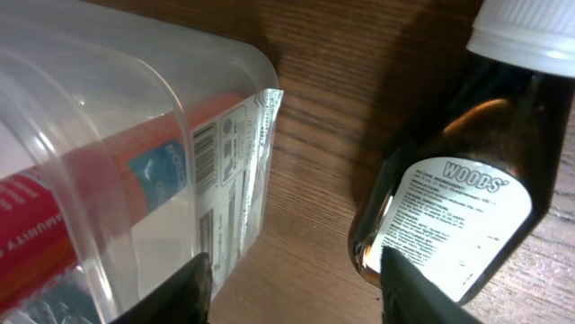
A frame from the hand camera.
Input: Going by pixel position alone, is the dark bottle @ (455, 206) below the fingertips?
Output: no
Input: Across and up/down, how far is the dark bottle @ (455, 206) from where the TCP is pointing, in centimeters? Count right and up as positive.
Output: (5.3, 2.1)
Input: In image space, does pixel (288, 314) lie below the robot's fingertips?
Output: yes
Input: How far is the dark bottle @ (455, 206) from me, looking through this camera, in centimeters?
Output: 8.9
